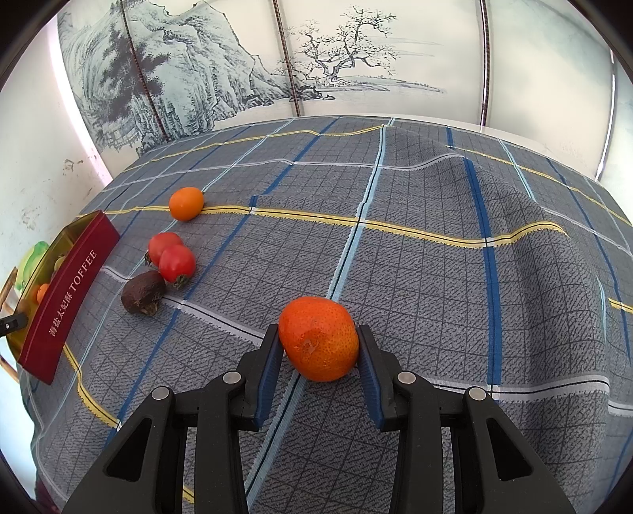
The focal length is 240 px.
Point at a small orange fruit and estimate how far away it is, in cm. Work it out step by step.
Position in the image: (319, 340)
Edges: (286, 353), (353, 322)
Apparent span = √((353 − 286)² + (353 − 322)²) = 74 px
Physical span ≈ 3.2 cm
Depth = focal length × physical span / apparent span = 240 × 3.2 / 74 = 10.4 cm
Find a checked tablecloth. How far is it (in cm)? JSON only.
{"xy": [435, 277], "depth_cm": 14.5}
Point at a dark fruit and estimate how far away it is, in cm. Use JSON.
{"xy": [143, 293], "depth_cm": 14.3}
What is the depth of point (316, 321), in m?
0.099
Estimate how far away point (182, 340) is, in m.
0.139
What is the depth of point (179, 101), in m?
0.550
